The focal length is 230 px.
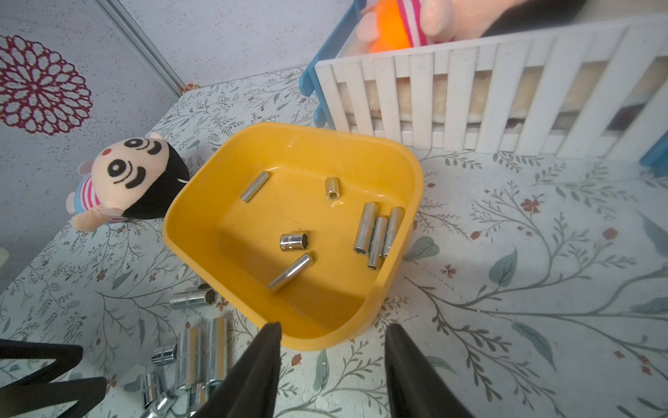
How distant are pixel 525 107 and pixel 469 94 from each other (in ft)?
0.147

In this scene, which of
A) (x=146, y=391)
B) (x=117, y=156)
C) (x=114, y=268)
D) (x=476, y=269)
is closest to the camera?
(x=476, y=269)

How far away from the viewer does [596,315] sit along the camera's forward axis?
150 millimetres

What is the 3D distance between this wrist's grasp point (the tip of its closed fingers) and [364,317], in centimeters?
4.2

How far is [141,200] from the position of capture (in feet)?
1.020

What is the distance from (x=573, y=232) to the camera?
178 millimetres

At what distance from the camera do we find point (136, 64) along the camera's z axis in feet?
2.060

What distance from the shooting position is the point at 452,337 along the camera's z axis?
0.552 ft

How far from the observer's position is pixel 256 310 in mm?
161

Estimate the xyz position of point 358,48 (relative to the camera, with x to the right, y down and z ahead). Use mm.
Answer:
(30, -156, 251)

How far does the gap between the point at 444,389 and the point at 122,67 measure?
0.872 metres

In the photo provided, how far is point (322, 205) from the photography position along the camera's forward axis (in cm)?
27.0

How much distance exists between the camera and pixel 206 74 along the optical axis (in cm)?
65.2

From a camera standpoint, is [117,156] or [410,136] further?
[117,156]

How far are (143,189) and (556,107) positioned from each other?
1.460 feet

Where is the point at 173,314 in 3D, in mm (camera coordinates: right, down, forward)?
(-176, 115, 263)

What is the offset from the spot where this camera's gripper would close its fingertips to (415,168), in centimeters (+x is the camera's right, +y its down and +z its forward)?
(6.3, -7.6, 7.9)

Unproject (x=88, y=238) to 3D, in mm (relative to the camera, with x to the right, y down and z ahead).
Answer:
(-429, 56, 413)

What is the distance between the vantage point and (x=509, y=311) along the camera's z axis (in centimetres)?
16.5

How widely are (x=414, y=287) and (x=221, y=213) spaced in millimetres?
243

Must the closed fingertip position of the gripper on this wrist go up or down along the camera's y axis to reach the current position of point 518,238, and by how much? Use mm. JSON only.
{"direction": "up", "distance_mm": 25}

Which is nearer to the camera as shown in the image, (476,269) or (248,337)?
(476,269)

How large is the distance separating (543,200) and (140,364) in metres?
0.411

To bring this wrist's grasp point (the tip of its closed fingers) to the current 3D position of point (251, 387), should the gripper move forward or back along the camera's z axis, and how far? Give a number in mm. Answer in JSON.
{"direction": "back", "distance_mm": 32}

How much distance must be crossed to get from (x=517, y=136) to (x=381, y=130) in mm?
129

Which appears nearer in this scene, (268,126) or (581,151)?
(581,151)

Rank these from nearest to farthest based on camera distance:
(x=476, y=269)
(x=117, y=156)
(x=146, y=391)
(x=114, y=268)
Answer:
1. (x=476, y=269)
2. (x=146, y=391)
3. (x=117, y=156)
4. (x=114, y=268)
